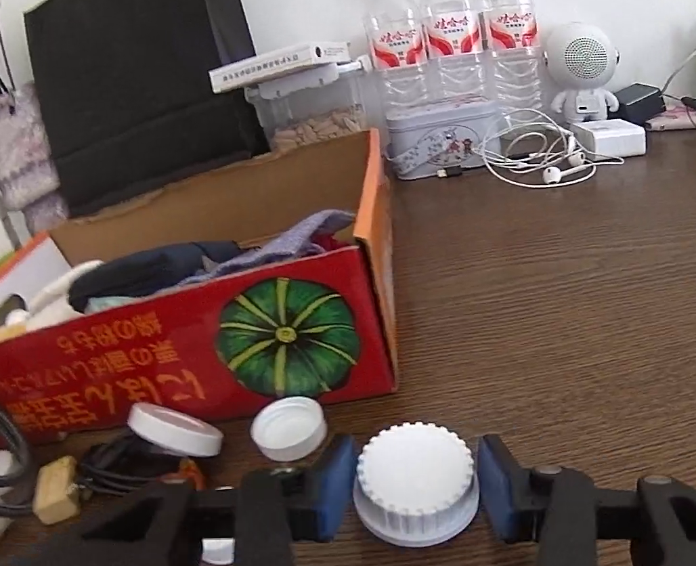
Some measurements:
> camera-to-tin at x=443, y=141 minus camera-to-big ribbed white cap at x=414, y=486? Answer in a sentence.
Relative to the big ribbed white cap at x=414, y=486, the tin at x=443, y=141 is further back by 13.5 inches.
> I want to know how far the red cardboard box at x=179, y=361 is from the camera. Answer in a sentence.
The z-distance from the camera to the red cardboard box at x=179, y=361 is 8.1 inches.
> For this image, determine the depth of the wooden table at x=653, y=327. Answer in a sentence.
The wooden table at x=653, y=327 appears at a camera distance of 8.0 inches.
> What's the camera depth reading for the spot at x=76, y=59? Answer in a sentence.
The picture puts the spot at x=76, y=59 at a depth of 18.8 inches.
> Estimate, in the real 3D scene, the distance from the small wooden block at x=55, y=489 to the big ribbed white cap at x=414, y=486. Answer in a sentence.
The Euclidean distance from the small wooden block at x=55, y=489 to the big ribbed white cap at x=414, y=486 measures 7.0 inches.
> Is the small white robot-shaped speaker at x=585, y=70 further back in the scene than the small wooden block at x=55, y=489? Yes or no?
Yes.
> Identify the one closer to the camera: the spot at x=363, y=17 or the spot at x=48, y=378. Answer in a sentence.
Between the spot at x=48, y=378 and the spot at x=363, y=17, the nearer to the camera turns out to be the spot at x=48, y=378.
